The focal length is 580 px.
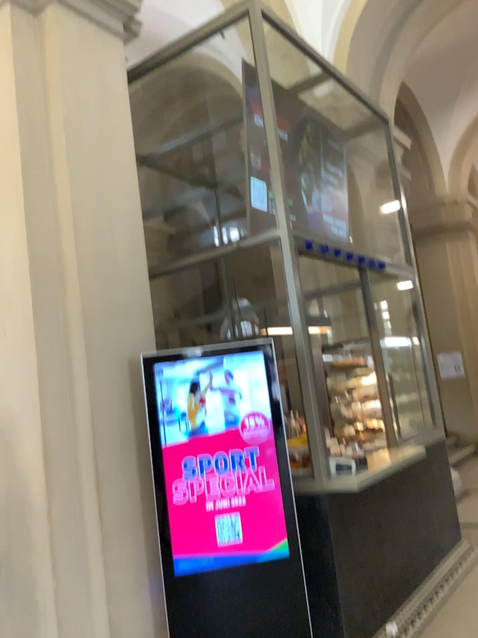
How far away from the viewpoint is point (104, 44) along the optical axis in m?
3.64

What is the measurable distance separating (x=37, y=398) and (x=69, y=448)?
321 mm

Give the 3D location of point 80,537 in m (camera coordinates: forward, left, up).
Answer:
(3.02, 0.83, -1.14)

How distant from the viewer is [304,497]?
3.19 meters

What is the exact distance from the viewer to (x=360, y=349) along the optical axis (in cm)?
434

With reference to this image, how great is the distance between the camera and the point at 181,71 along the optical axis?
180 inches

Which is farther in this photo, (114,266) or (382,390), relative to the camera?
(382,390)

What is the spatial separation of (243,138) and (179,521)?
2.76 meters

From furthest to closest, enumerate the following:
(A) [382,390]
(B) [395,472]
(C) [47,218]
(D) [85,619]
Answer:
(A) [382,390] > (B) [395,472] > (C) [47,218] > (D) [85,619]

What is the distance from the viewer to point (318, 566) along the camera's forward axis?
3.18m

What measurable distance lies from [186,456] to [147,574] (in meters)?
0.65

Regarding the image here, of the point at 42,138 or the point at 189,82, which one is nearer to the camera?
the point at 42,138

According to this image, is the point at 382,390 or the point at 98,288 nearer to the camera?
the point at 98,288

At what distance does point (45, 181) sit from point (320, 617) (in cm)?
288

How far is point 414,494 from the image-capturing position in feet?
14.4

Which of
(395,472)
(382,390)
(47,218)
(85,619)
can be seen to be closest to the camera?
(85,619)

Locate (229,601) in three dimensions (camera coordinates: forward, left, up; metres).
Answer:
(2.99, 0.05, -1.47)

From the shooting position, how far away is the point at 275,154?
3.78m

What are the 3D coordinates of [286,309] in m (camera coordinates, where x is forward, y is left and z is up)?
(3.52, -0.29, 0.06)

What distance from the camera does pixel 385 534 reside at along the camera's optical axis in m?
3.87

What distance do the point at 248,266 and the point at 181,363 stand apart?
135 cm

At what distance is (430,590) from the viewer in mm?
4016

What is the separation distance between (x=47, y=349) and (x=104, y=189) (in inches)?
40.0
